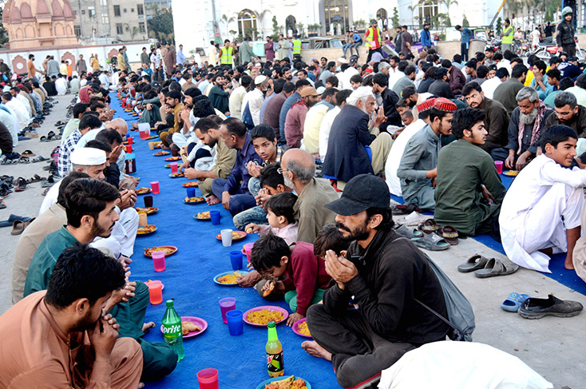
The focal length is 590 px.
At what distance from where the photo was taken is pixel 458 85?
12359mm

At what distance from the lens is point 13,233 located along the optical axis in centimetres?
740

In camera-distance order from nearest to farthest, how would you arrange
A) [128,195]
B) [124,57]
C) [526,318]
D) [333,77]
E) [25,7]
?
[526,318] → [128,195] → [333,77] → [124,57] → [25,7]

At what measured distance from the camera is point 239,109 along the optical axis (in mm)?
13509

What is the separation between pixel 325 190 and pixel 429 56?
1071 centimetres

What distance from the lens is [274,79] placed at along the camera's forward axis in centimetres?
1439

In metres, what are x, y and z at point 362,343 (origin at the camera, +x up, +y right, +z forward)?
(-0.90, 0.42, 3.55)

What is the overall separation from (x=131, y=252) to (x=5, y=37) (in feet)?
151

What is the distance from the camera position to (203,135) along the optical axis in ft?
25.5

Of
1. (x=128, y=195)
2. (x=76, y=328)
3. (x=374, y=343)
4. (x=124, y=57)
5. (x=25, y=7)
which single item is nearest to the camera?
(x=76, y=328)

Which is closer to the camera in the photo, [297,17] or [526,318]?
[526,318]

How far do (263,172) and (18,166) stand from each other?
854cm

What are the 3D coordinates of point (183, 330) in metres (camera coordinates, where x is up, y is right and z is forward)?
(-1.01, -0.82, 4.35)

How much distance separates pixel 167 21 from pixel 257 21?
30027 mm

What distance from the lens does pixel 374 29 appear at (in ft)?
68.7

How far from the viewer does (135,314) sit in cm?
407

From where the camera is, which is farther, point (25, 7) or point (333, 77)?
point (25, 7)

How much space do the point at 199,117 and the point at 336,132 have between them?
121 inches

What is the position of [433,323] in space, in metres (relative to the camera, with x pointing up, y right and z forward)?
(-0.73, 0.79, 3.31)

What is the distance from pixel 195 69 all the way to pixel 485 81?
16.0 metres

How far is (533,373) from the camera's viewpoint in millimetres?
3006

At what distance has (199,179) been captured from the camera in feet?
27.0
